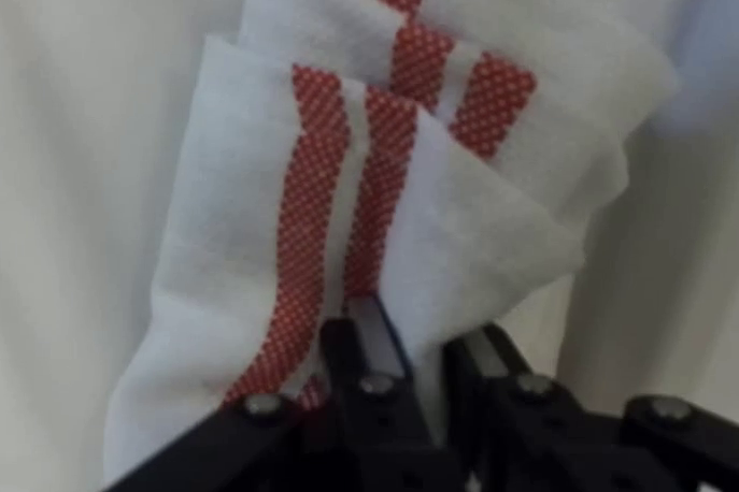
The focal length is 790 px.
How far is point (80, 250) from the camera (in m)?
0.195
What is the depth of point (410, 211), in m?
0.144
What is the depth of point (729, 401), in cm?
18.7
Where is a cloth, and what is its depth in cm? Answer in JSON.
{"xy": [403, 163], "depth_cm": 14.4}
